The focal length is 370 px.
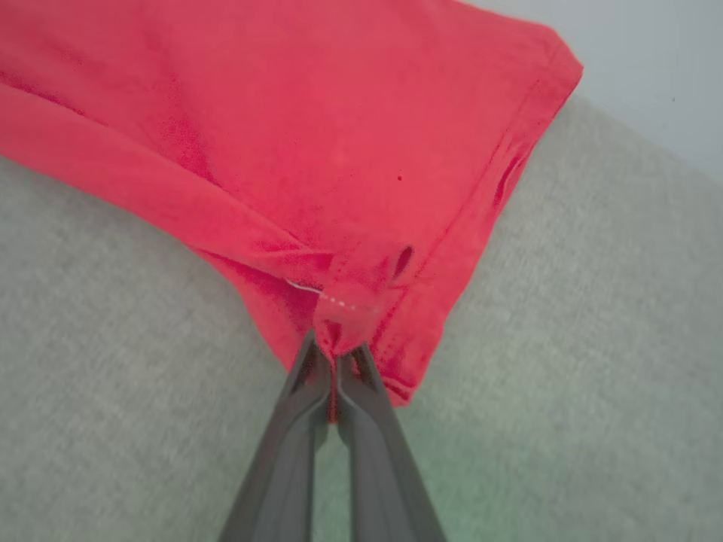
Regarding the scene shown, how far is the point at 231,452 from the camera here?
0.11 m

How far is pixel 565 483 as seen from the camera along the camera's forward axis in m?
0.13

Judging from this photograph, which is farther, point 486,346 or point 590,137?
point 590,137

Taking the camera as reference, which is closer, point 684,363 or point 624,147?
point 684,363

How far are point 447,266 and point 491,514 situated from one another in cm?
8.2

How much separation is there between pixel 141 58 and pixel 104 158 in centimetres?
5.9

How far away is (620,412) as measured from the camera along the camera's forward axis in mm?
144

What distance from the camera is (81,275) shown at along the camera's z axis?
4.63 inches

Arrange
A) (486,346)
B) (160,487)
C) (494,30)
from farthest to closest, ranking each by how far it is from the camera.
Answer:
(494,30) → (486,346) → (160,487)

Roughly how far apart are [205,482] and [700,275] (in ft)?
0.76

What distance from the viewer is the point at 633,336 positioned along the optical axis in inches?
6.29

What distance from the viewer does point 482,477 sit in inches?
4.84

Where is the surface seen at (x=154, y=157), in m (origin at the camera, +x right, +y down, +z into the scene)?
(-0.077, -0.042, 0.130)

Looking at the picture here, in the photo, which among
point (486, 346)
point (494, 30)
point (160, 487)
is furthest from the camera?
point (494, 30)

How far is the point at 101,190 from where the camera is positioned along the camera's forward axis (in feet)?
0.40

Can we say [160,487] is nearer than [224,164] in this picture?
Yes

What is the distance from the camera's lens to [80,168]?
12.3cm

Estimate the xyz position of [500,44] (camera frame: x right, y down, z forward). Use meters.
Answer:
(0.070, -0.115, 0.193)

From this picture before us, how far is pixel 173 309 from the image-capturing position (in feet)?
0.39

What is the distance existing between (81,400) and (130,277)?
1.63 inches

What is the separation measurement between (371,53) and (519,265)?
12.1 cm

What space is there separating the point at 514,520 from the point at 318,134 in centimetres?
15.6

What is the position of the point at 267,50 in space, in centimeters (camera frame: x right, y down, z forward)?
(-4.4, -10.3, 16.8)
